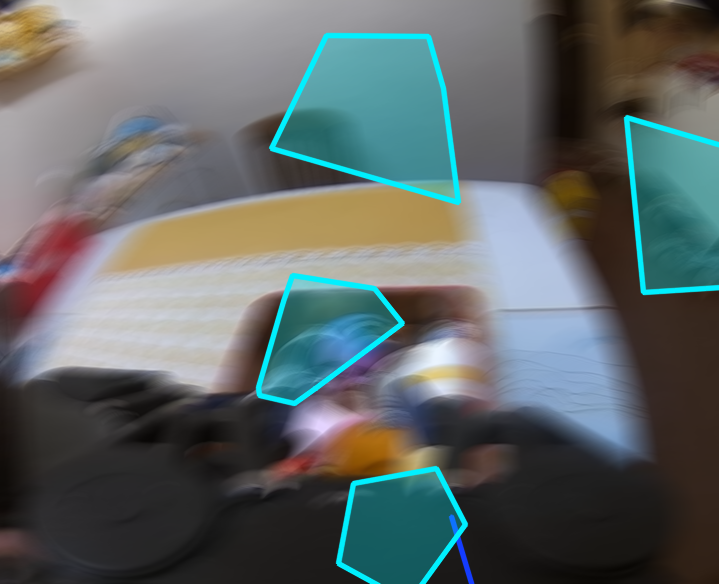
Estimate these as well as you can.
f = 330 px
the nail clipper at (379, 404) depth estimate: 21.7 centimetres
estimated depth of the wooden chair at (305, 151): 111.1 centimetres
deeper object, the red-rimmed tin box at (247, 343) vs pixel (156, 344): pixel (156, 344)
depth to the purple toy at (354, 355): 24.9 centimetres
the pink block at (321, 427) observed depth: 23.1 centimetres
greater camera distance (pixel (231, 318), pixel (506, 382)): pixel (231, 318)
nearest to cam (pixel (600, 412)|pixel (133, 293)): pixel (600, 412)
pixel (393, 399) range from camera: 23.9 centimetres
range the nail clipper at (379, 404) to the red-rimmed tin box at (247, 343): 12.3 centimetres
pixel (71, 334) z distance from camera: 44.3 centimetres
